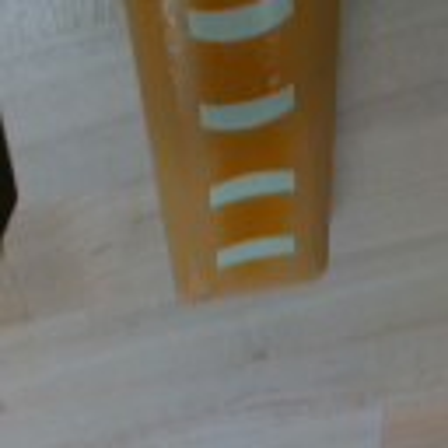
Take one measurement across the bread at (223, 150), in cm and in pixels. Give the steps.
True span ≈ 4.5 cm
Edges: (152, 150), (330, 150)
Apparent span = 330 − 152 = 178 px
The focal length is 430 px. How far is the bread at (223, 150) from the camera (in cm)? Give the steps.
Depth = focal length × true span / apparent span = 430 × 4.5 / 178 = 10.9 cm
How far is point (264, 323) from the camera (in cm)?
16.6
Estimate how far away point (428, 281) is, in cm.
16.1
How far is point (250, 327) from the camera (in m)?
0.17
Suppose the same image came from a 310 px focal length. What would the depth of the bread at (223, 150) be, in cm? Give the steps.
Depth = focal length × true span / apparent span = 310 × 4.5 / 178 = 7.8 cm
